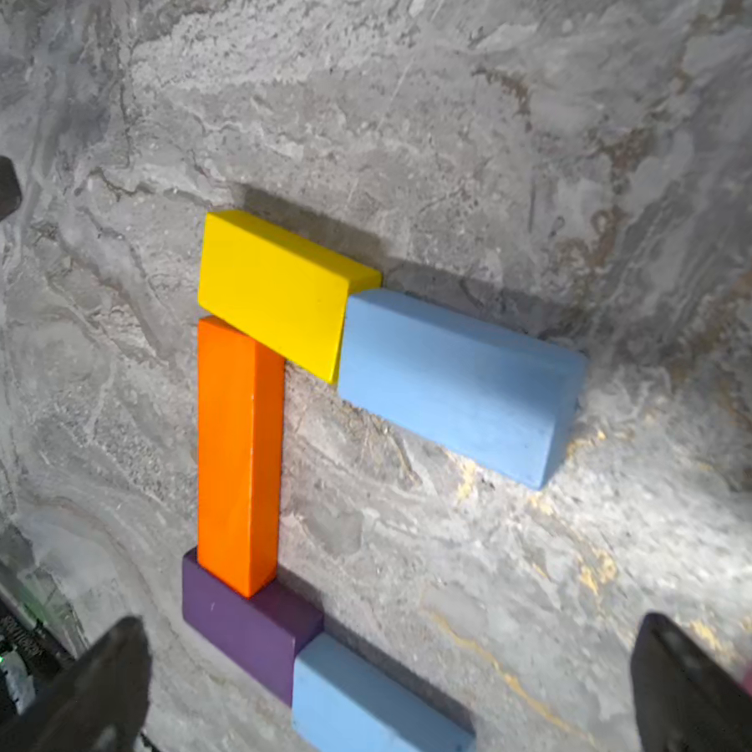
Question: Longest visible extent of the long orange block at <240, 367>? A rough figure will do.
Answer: 0.09 meters

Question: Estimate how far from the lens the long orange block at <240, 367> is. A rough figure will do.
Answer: 0.18 meters

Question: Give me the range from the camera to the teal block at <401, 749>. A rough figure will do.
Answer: 0.17 meters

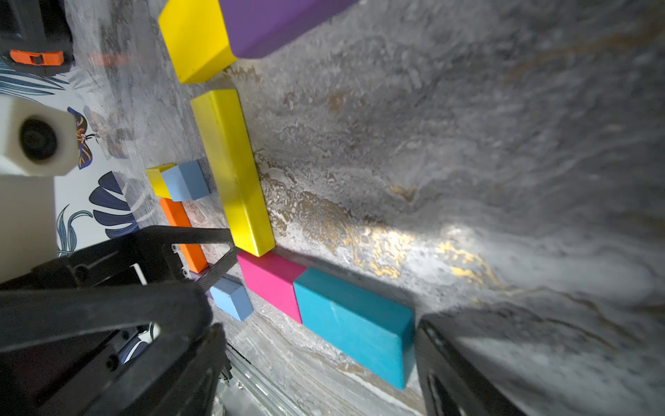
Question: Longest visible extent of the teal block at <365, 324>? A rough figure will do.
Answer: 0.06 meters

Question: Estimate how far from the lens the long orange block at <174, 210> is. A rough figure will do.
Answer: 0.26 meters

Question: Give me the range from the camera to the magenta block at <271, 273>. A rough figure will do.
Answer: 0.14 meters

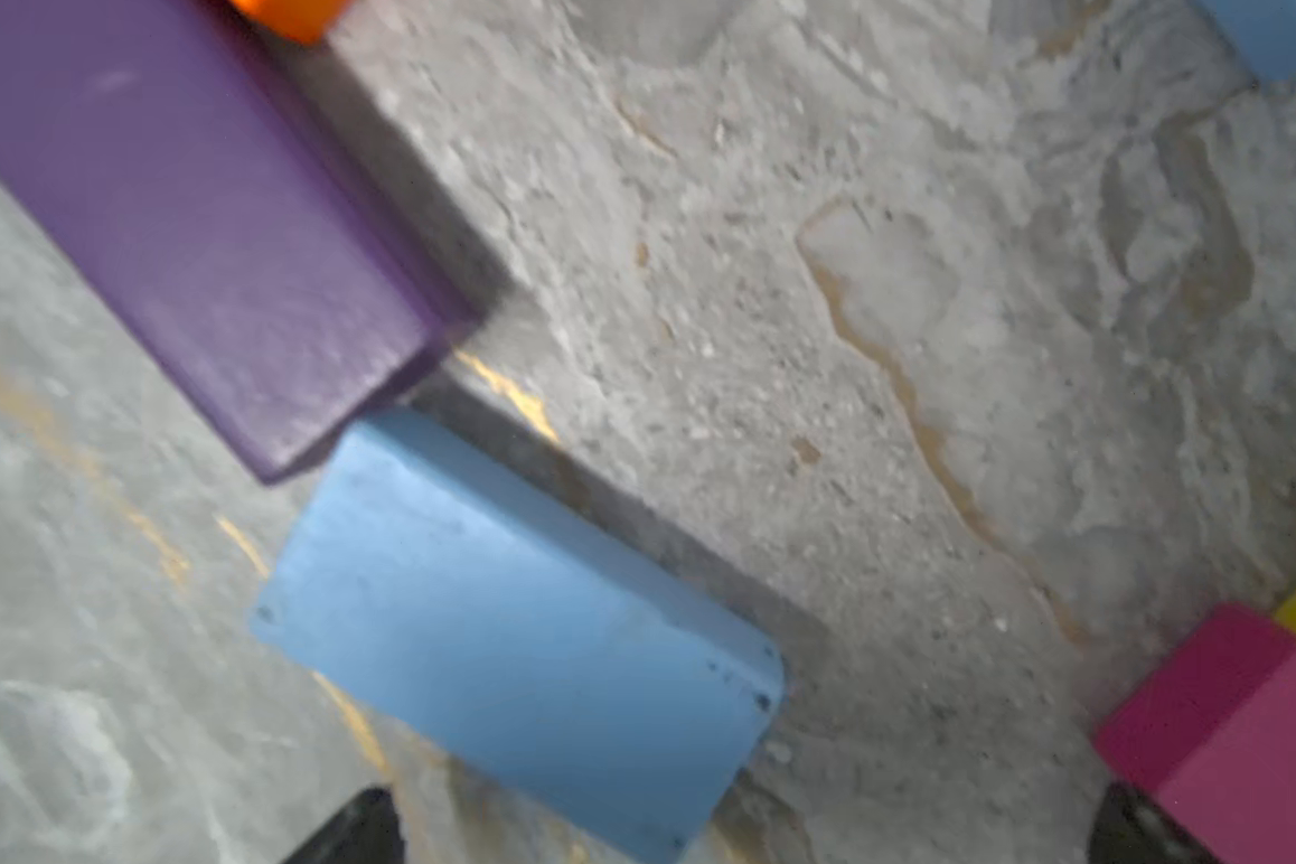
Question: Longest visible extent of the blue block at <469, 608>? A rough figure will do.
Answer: 0.06 meters

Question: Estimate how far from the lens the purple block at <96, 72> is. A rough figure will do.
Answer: 0.08 meters

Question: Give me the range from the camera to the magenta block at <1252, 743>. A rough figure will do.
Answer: 0.10 meters

